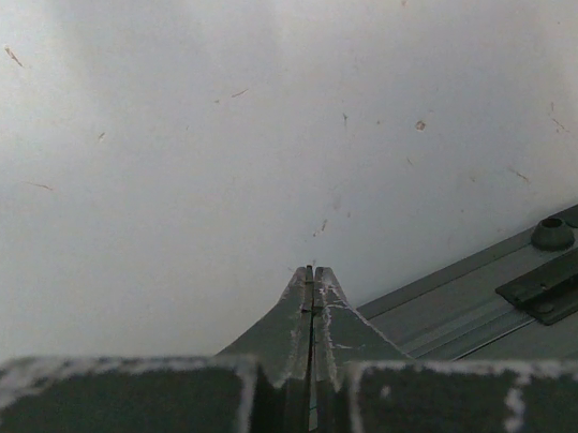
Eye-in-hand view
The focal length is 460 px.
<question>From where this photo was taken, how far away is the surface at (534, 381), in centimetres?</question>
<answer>I'd estimate 3.2 centimetres.</answer>
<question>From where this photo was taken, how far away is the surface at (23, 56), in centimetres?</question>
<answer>I'd estimate 14.6 centimetres.</answer>
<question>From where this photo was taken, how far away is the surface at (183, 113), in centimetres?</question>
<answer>I'd estimate 16.2 centimetres.</answer>
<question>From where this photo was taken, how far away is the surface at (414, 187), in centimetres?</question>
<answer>I'd estimate 19.1 centimetres.</answer>
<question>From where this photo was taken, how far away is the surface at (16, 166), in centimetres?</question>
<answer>I'd estimate 15.5 centimetres.</answer>
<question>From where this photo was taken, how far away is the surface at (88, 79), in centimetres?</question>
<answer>I'd estimate 15.2 centimetres.</answer>
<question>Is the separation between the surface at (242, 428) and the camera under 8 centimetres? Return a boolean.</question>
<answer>true</answer>
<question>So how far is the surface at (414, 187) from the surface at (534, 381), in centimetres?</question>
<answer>~16.4 centimetres</answer>
